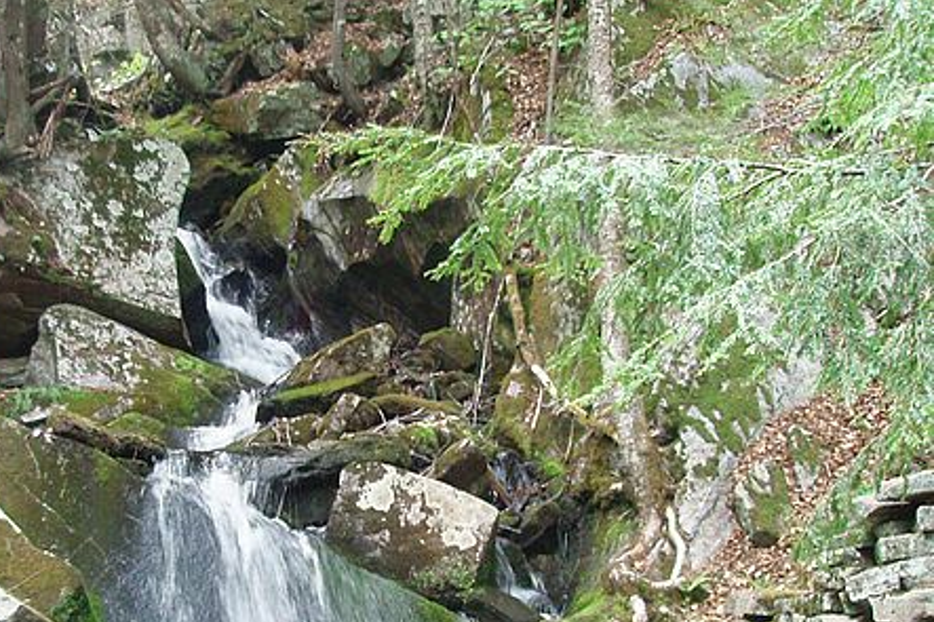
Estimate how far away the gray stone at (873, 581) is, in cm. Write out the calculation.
Edges: (845, 592), (901, 573)
Actual size ≈ 28.2 cm
Size in the image = √((901 − 845)² + (592 − 573)²) = 59 px
Focal length ≈ 1160 px
Depth = focal length × actual size ÷ size in the image = 1160 × 28.2 ÷ 59 = 554.4 cm
